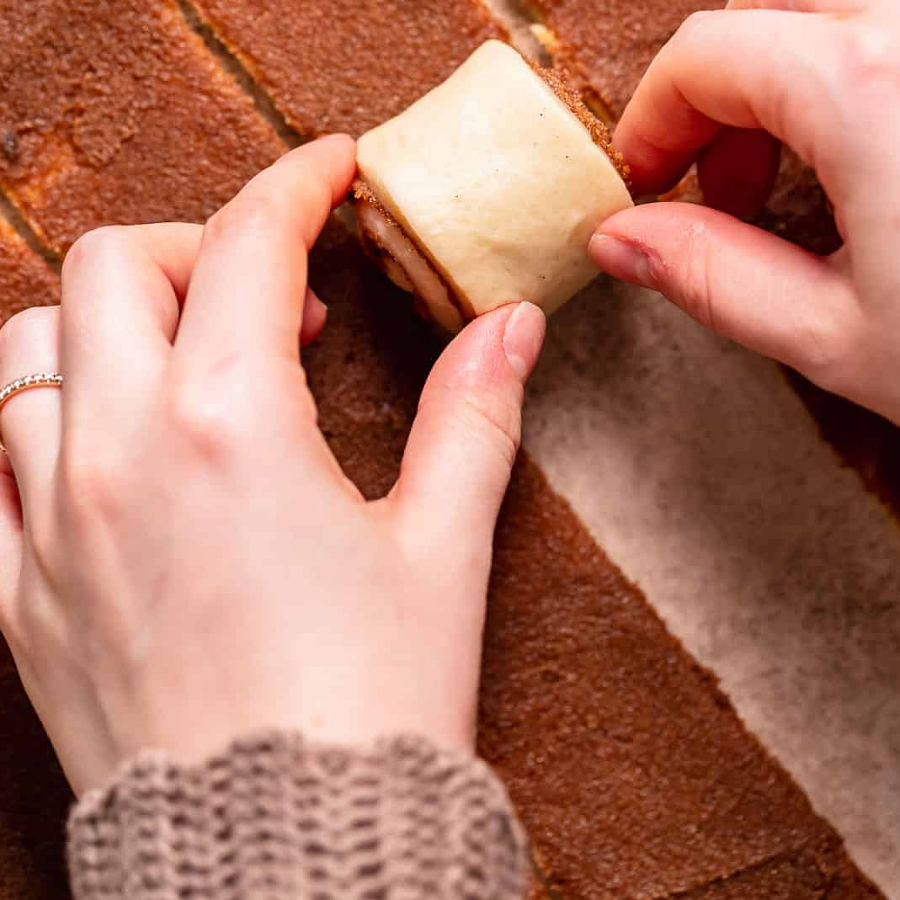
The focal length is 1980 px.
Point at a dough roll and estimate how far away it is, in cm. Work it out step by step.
Pixel: (487, 189)
Endpoints: (392, 280), (580, 101)
Size in the image = √((580 - 392)² + (280 - 101)²) = 260 px
True size ≈ 5.1 cm
Depth = focal length × true size / size in the image = 1980 × 5.1 / 260 = 38.8 cm
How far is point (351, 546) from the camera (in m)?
0.349
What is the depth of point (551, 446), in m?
0.423
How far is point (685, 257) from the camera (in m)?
0.386
